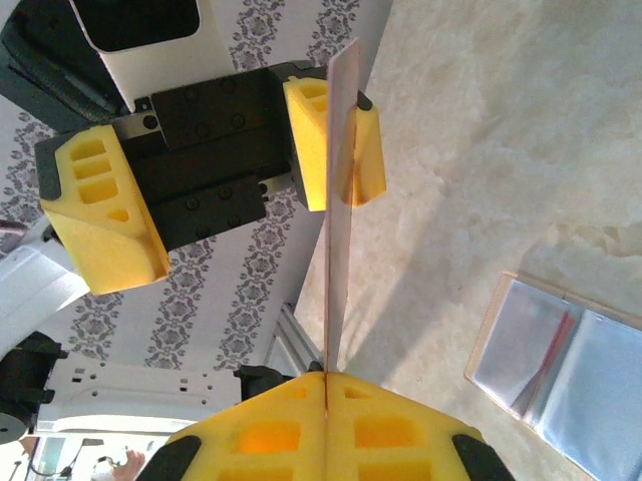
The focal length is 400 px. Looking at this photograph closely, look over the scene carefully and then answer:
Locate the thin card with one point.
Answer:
(336, 230)

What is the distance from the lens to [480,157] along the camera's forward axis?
15.92 inches

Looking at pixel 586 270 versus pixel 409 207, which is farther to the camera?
pixel 409 207

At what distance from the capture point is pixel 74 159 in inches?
5.27

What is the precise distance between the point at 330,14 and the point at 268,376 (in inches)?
25.31

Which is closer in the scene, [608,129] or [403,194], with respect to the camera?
[608,129]

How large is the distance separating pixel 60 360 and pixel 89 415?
0.066 m

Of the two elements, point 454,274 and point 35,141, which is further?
point 35,141

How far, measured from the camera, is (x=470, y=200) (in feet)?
1.323

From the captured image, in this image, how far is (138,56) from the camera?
15.4cm

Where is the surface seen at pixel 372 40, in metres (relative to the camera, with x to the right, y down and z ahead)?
(0.099, -0.395, 0.757)

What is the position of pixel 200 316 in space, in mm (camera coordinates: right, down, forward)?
(-238, 141, 776)

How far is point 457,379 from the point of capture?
365 mm

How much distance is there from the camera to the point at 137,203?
119mm

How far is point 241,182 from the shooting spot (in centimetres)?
18.9

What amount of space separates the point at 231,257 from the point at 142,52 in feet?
2.073

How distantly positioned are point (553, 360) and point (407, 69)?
1.501 ft

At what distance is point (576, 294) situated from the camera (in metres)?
0.284
